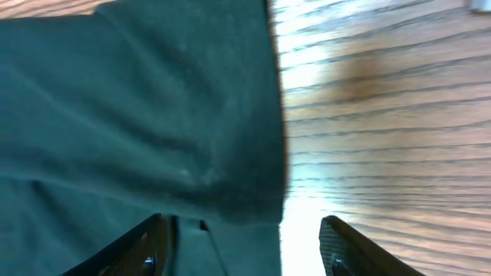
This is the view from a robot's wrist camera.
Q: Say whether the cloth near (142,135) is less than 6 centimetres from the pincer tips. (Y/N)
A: N
